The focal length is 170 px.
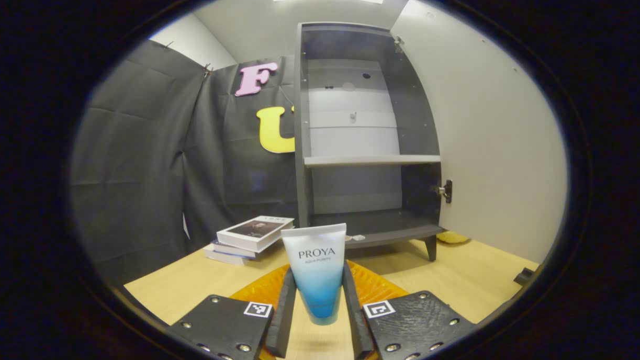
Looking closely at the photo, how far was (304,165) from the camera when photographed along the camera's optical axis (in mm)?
379

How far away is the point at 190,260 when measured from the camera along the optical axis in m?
0.416

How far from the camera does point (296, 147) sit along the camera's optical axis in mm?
372

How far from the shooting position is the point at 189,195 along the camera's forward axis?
0.848 metres

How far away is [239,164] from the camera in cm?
92.0

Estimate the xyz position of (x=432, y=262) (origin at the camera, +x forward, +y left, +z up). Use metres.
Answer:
(0.369, -0.348, -0.287)

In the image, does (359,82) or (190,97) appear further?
(190,97)

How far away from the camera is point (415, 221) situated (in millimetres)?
442

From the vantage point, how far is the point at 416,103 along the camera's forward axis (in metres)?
0.457

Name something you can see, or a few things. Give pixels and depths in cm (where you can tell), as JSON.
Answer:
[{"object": "door", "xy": [490, 145]}, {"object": "wooden table", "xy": [454, 279]}, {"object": "dark cabinet", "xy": [366, 143], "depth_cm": 66.9}]

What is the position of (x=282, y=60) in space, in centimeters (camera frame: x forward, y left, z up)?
(97.8, 28.6, 106.7)

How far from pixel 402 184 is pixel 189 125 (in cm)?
136.9

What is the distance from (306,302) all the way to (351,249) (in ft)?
1.610

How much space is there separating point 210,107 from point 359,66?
1.019 metres

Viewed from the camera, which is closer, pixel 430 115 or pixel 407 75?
pixel 430 115

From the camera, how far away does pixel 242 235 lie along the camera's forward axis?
1.591 ft

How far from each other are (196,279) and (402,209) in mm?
792

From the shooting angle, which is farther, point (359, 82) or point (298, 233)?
point (359, 82)
